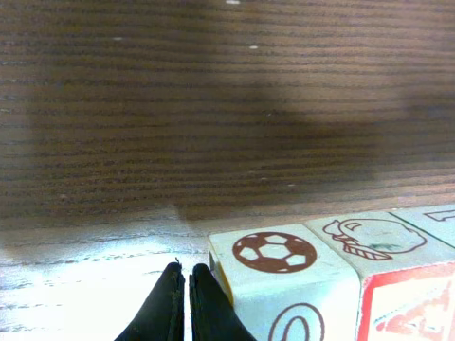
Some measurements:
The block at x=290, y=284 sideways from the fingers: how far, in cm?
That's 2.5 centimeters right.

distance camera the block at x=290, y=284
Measure in cm.
Approximately 7.2 centimeters.

